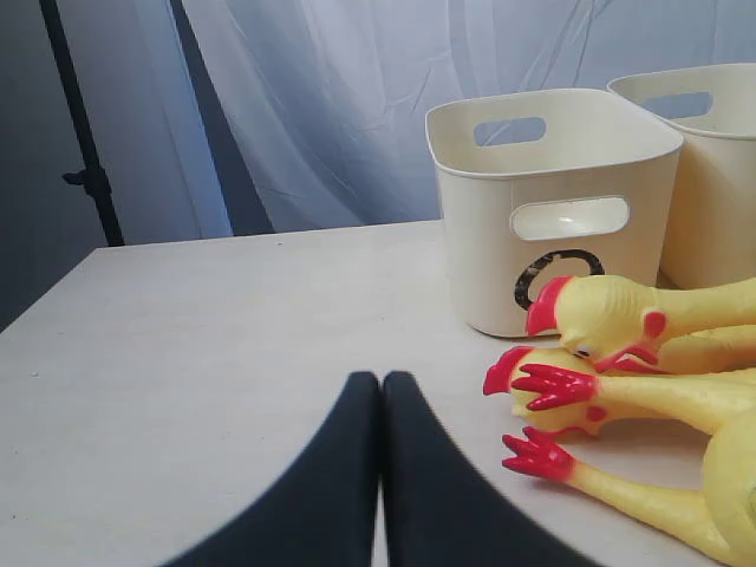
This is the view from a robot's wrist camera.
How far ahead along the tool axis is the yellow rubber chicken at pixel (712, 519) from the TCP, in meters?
Approx. 0.106 m.

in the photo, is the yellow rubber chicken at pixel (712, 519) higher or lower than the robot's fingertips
Lower.

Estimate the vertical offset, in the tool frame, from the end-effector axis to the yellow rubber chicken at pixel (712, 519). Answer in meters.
Down: 0.132 m.

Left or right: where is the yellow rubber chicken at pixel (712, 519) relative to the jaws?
Right.

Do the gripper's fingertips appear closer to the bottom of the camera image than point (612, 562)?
No.

